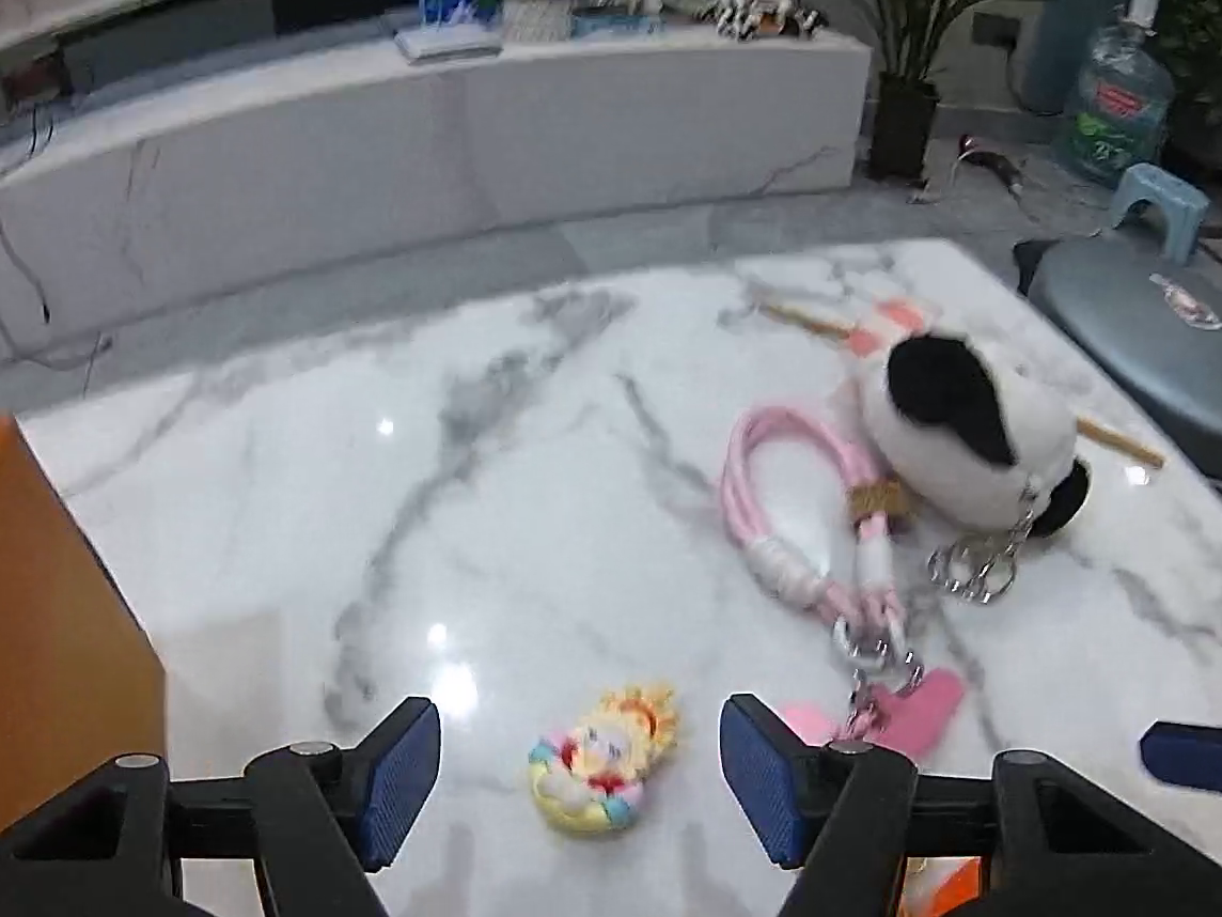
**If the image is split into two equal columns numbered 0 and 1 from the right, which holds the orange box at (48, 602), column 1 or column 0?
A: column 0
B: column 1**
B

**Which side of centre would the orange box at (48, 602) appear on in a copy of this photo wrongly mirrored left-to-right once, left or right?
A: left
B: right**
B

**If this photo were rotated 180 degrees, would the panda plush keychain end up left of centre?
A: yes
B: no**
A

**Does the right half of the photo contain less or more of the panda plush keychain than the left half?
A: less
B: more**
B

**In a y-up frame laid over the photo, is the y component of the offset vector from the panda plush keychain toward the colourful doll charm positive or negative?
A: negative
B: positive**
A

